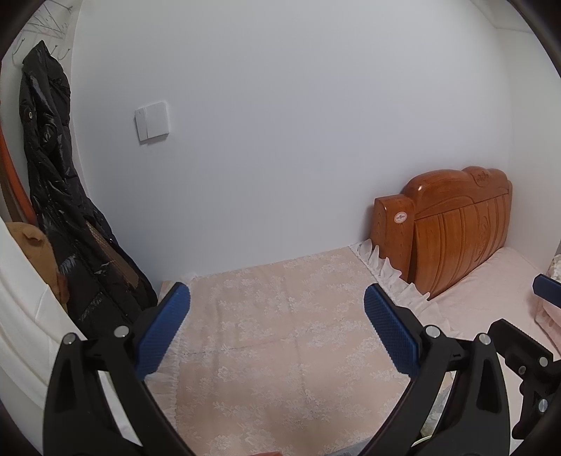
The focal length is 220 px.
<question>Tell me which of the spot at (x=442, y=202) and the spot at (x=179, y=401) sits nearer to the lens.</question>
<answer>The spot at (x=179, y=401)</answer>
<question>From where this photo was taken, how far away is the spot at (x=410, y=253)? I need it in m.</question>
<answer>0.672 m</answer>
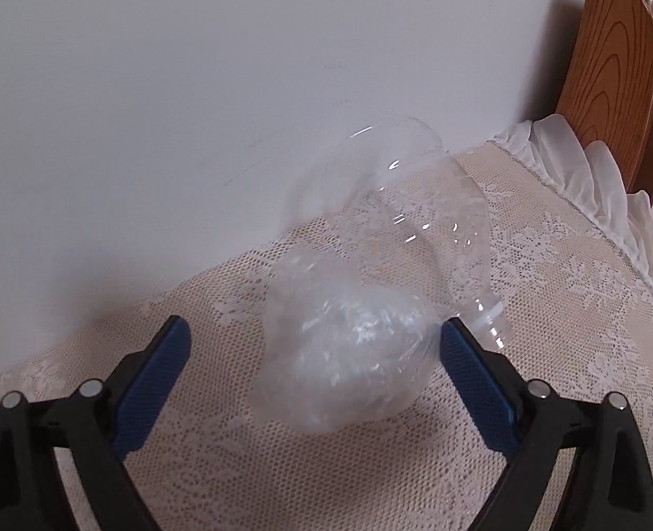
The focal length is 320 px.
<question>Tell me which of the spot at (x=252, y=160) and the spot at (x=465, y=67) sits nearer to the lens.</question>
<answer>The spot at (x=252, y=160)</answer>
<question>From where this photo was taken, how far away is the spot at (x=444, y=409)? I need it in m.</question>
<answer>0.117 m</answer>
